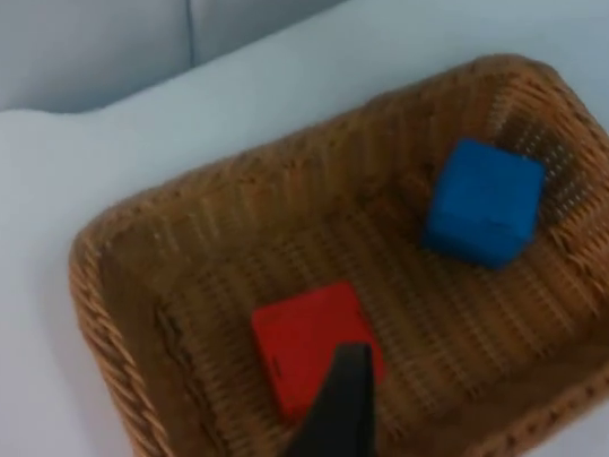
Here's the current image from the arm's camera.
1. To find the red cube at (302, 329) in the image after spotting the blue cube at (485, 203), should I look left or right?
1: left 2: right
1: left
2. If a vertical line is drawn on the image halfway between the red cube at (302, 329) and the blue cube at (485, 203), is the red cube at (302, 329) to its right or left?
1: left 2: right
1: left
3. If you crop this photo a little at a time from the bottom edge, which of the blue cube at (485, 203) or the red cube at (302, 329) gets cut off first?
1: the blue cube 2: the red cube
2: the red cube
